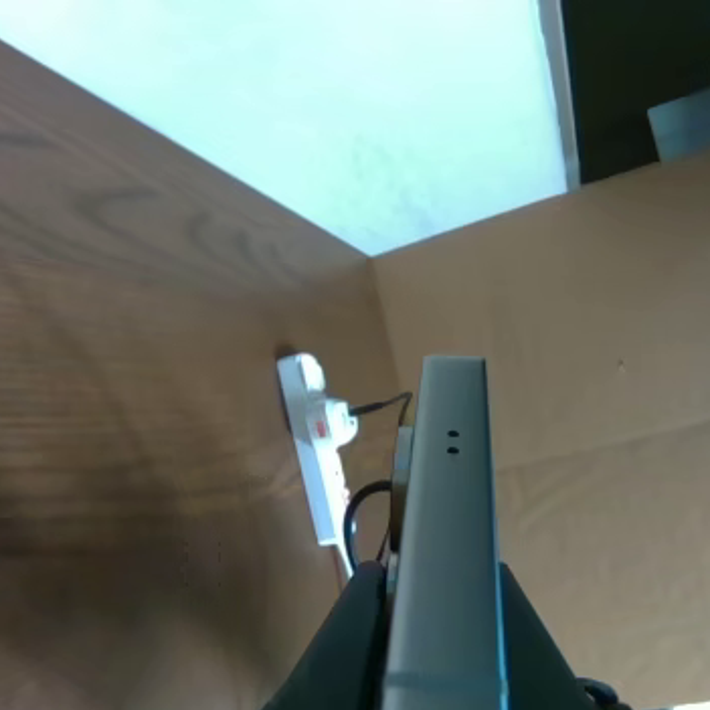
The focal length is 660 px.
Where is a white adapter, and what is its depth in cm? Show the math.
Pixel: (324, 425)
Edges: (306, 354), (345, 511)
Apparent size = √((345 − 306)² + (511 − 354)²) = 162 px
Actual size ≈ 18.0 cm
Depth = focal length × actual size ÷ apparent size = 660 × 18.0 ÷ 162 = 73.3 cm
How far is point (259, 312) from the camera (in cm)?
71.1
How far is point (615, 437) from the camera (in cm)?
100.5
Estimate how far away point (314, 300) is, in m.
0.87
